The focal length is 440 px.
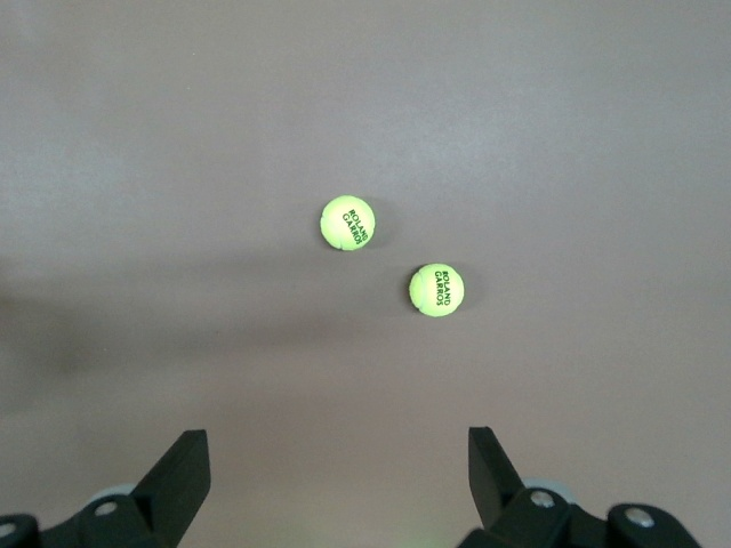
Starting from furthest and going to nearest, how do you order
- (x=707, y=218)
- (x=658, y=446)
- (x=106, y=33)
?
1. (x=658, y=446)
2. (x=707, y=218)
3. (x=106, y=33)

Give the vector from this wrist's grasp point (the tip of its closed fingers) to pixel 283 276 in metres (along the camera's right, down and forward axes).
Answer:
(-0.105, -0.058, 0.444)

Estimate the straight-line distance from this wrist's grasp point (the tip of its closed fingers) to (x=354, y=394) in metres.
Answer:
0.489

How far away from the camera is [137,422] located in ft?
2.139

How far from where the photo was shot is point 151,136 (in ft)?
1.882

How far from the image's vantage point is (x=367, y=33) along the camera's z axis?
54.8cm

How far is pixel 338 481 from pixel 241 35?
24.96 inches

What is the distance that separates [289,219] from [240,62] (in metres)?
0.207

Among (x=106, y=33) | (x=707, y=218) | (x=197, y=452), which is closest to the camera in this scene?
(x=197, y=452)

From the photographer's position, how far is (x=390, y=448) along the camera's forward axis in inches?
25.82

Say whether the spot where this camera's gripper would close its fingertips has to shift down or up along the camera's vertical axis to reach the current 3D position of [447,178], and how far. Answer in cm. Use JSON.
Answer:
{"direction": "up", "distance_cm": 18.7}

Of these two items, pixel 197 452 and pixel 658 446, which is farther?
pixel 658 446

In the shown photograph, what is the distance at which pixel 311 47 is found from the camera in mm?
551

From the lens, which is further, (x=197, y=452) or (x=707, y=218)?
(x=707, y=218)

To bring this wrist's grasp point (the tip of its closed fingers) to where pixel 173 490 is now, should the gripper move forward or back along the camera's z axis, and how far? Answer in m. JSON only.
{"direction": "back", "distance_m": 0.042}

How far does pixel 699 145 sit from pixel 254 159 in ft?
1.904

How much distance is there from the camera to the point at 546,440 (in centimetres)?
65.1

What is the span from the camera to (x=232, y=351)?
62.9 cm

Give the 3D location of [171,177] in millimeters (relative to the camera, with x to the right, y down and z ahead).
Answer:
(-260, -130, 584)

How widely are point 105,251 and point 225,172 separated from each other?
0.664 feet

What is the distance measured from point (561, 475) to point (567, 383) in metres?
0.150

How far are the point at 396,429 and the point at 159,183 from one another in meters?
0.479

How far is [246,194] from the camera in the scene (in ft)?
1.926

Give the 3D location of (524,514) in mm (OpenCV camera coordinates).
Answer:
(36, 54, 100)

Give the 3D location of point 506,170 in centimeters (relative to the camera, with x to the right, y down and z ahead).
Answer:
(18.1, -13.8, 57.8)

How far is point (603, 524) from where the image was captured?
0.102m

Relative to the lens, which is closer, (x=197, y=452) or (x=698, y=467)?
(x=197, y=452)
